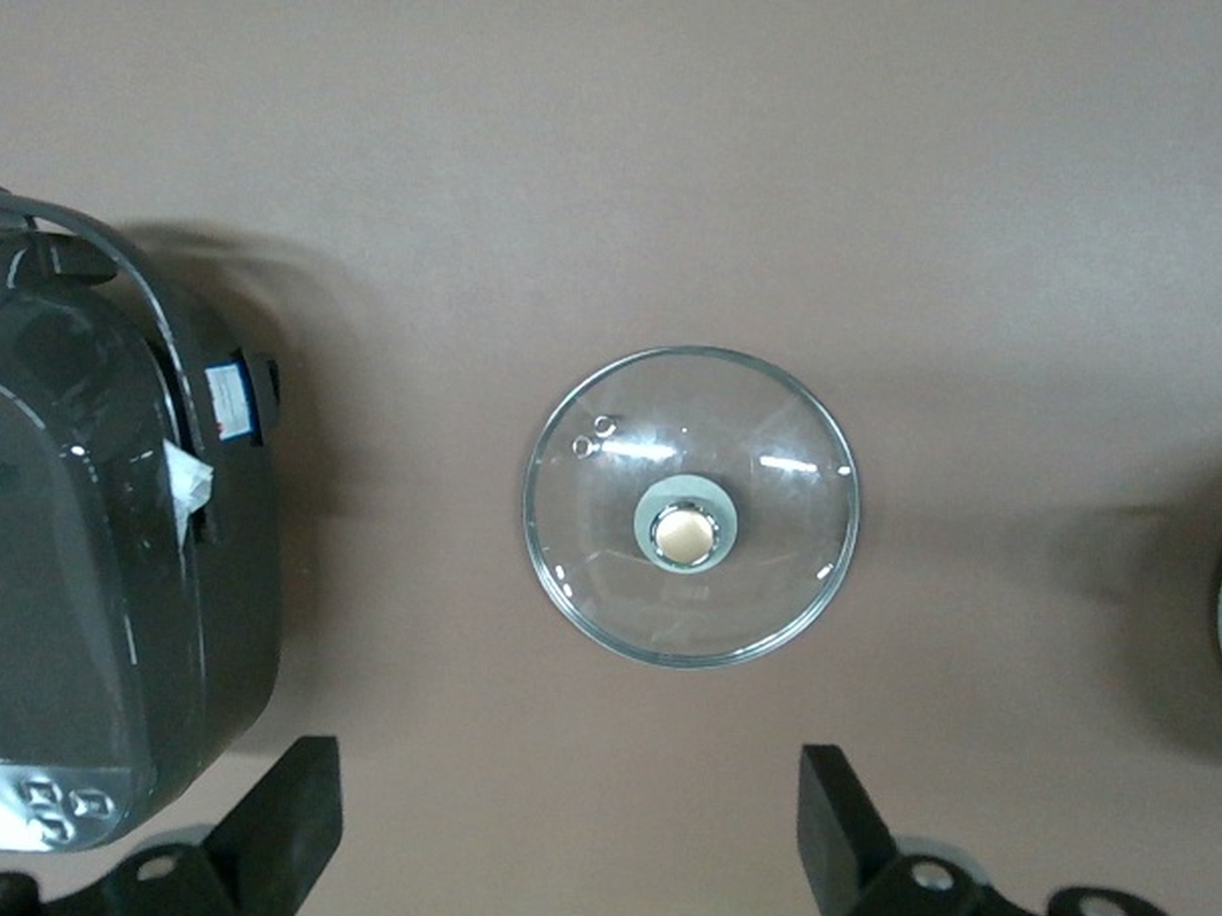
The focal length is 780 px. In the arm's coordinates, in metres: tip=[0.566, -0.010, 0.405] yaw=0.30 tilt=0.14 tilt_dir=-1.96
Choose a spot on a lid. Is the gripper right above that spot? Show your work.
Lid: pixel (691, 488)
Spot straight below the gripper: (656, 468)
Offset right in the image ~ 0.025 m
Offset up in the image ~ -0.009 m
Image right, in the arm's axes = (cos(yaw), sin(yaw)) = (cos(0.30), sin(0.30)) = (0.955, 0.296)
Image up, in the arm's axes = (-sin(yaw), cos(yaw)) = (-0.296, 0.955)
Move = offset right * image right + offset up * image up = 0.025 * (0.955, 0.296) + (-0.009) * (-0.296, 0.955) = (0.027, -0.001) m
New position = tip + move = (0.566, -0.010) + (0.027, -0.001) = (0.593, -0.011) m
Distance to move = sqrt(0.027**2 + (-0.001)**2) = 0.027 m
Lined up (within 0.02 m)? 0.027 >= 0.02, so no
